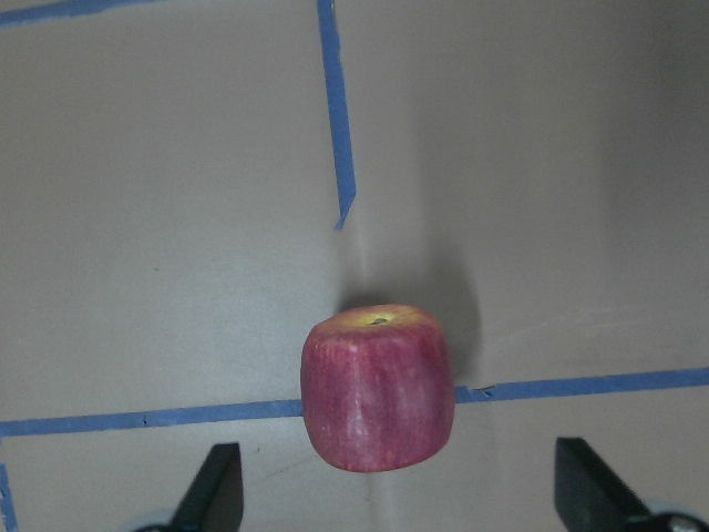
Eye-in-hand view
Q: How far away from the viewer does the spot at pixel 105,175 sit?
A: Close to 289 mm.
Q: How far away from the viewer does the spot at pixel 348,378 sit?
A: Close to 229 mm.
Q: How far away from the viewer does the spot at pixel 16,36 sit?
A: Close to 283 mm.
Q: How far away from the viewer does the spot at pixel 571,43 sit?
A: Close to 257 mm.
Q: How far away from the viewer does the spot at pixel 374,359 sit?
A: Close to 229 mm.
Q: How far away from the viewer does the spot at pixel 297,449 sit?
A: Close to 299 mm.
